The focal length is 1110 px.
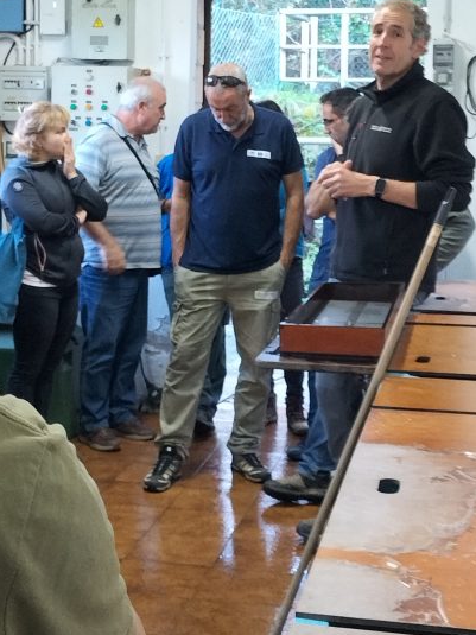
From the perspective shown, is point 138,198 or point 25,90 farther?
point 25,90

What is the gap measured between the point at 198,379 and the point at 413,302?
3.95 feet

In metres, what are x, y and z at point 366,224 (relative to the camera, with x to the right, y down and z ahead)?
(0.40, -0.29, 3.49)

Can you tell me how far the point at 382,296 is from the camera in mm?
3457

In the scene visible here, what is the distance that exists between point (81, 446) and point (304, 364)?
218 centimetres

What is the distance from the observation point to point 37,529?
0.63 metres

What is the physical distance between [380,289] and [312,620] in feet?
6.98

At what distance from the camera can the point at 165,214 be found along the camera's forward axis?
519cm

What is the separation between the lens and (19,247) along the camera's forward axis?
428 cm

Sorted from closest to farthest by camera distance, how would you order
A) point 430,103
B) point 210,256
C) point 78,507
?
point 78,507, point 430,103, point 210,256

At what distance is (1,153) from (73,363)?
2.11 meters

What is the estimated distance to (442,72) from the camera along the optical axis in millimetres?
5797

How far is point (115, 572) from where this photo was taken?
0.71 m

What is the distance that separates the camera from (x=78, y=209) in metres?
4.51

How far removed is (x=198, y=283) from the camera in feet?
14.3

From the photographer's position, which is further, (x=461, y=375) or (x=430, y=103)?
(x=430, y=103)

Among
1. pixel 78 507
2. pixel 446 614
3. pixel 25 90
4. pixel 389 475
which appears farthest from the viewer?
pixel 25 90

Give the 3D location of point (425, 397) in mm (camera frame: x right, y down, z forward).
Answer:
(417, 175, 2502)

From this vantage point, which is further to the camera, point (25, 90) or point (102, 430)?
point (25, 90)

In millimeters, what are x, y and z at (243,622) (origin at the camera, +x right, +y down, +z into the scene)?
(15, 845, 3151)

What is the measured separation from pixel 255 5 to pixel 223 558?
4.28m

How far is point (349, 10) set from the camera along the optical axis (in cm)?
695

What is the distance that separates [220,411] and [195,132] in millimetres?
1685
